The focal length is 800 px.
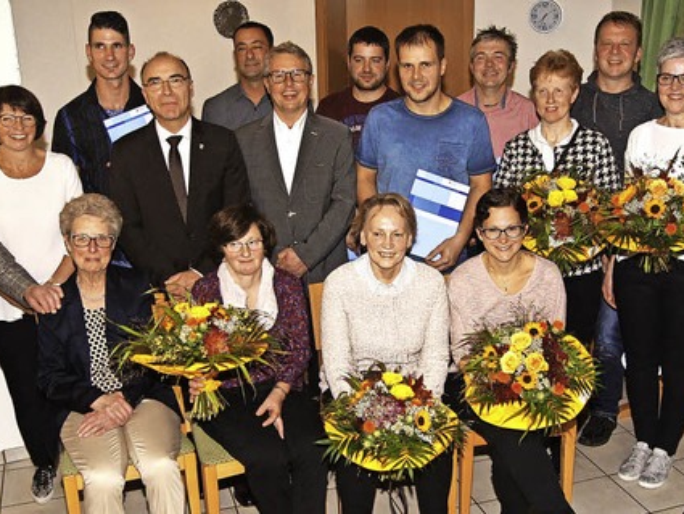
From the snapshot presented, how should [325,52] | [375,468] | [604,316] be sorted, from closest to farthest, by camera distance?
[375,468]
[604,316]
[325,52]

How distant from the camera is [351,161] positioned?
12.9 ft

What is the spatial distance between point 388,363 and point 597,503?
4.36 ft

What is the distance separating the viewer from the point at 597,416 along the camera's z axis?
431 cm

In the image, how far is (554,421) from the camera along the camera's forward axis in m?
2.94

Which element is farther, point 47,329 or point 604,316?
point 604,316

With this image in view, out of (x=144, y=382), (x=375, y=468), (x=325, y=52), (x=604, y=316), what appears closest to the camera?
(x=375, y=468)

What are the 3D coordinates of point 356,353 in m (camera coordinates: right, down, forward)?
(0.06, 0.41, 3.34)

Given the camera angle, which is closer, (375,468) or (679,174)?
(375,468)

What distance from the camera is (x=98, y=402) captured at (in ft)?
10.6

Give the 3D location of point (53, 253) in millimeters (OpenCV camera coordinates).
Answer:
(-1323, -15, 3653)

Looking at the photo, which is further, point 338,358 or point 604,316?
point 604,316

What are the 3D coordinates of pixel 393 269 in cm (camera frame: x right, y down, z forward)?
(21, 5, 330)

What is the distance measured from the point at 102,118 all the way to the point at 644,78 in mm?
4685

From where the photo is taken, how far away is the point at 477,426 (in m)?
3.36

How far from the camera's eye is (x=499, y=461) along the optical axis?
3288 millimetres

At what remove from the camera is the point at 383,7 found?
7168 millimetres

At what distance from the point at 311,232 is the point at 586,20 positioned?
16.0ft

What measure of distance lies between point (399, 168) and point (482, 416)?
133 centimetres

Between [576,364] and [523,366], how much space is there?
0.25 meters

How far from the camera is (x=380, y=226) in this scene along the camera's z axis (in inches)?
126

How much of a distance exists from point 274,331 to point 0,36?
75.7 inches

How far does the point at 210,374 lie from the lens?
296 centimetres
